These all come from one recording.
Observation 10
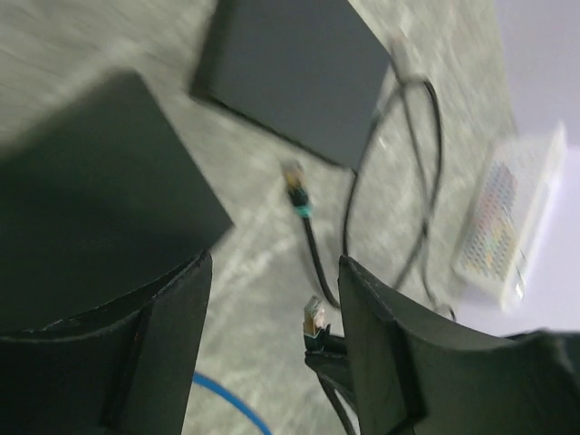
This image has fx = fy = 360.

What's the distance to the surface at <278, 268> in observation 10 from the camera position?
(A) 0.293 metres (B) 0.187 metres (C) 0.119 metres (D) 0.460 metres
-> A
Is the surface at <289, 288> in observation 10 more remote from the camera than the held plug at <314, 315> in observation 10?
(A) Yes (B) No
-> A
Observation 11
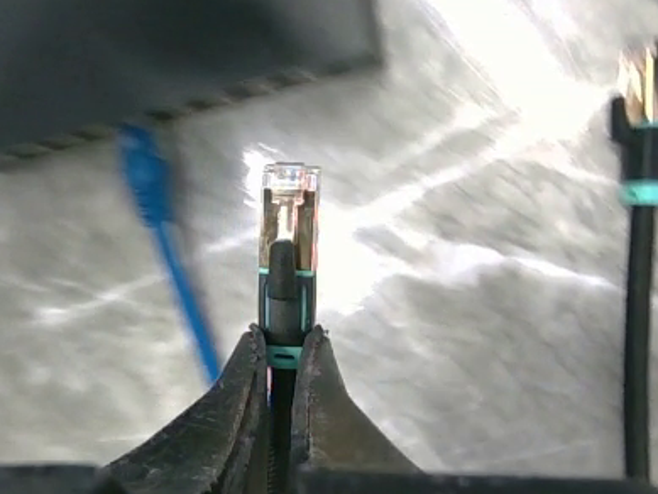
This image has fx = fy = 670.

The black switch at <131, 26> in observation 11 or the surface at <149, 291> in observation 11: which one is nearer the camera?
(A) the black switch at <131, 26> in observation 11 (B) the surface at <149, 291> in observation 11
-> A
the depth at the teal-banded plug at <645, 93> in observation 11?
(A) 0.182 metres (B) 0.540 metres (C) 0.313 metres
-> A
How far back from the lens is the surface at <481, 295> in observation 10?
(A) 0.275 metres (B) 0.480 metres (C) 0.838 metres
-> C
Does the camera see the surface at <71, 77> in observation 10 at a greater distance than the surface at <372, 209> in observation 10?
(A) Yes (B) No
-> B
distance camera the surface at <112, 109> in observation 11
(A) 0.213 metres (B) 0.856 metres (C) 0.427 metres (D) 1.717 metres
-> A
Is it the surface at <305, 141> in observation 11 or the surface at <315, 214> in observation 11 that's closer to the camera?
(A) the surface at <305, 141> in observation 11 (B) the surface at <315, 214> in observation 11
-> B
